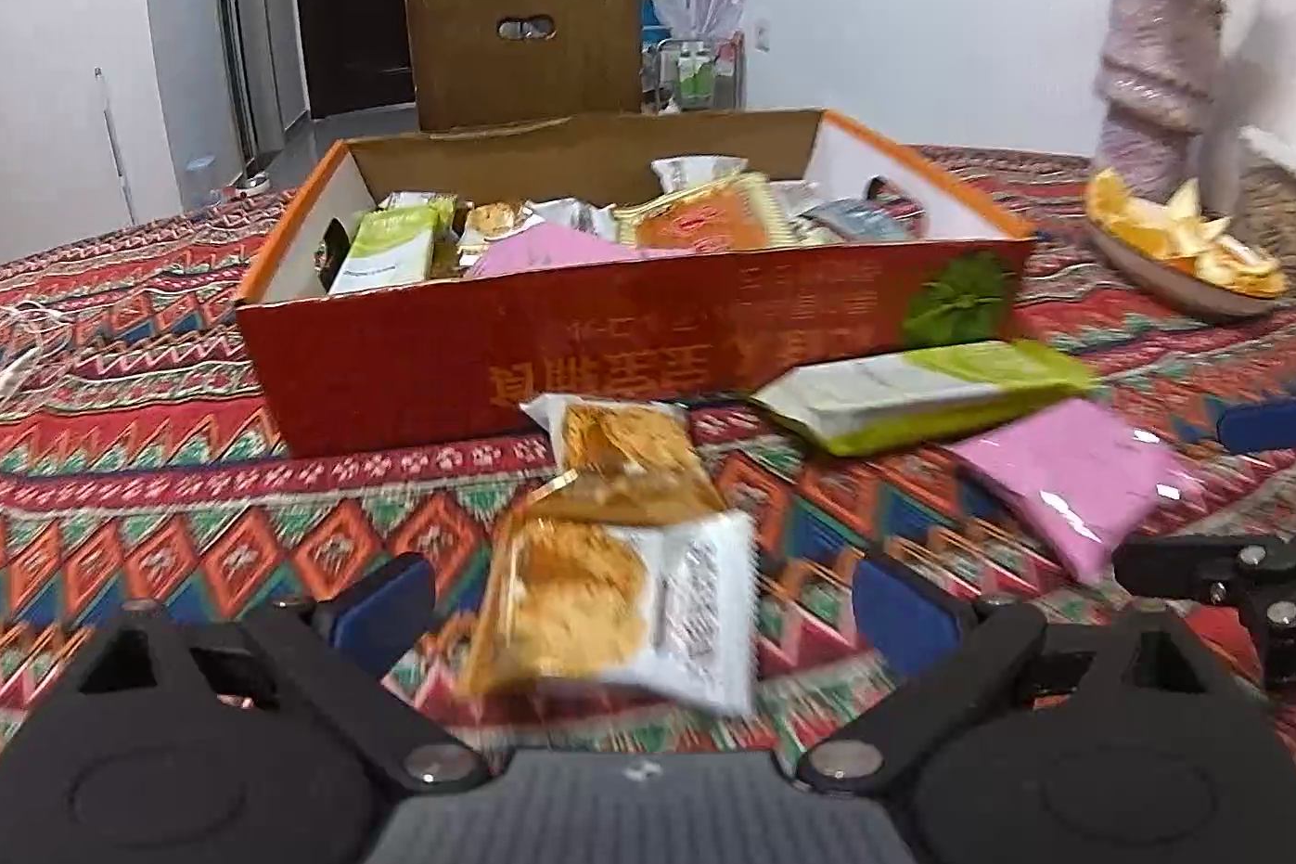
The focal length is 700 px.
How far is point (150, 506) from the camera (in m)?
0.225
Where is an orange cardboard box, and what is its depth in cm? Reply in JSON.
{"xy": [431, 360], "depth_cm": 23.9}
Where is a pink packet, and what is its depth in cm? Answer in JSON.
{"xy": [1071, 469], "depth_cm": 22.0}
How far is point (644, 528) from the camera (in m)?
0.205
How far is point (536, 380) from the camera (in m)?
0.254
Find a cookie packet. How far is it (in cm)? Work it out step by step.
Pixel: (648, 607)
Opposite edges: (488, 578), (755, 598)
Size in pixels = sqrt((755 - 488)**2 + (598 - 578)**2) = 268 px
Actual size ~ 7.7 cm
Distance = focal length * actual size / size in pixels = 700 * 7.7 / 268 = 20.1 cm
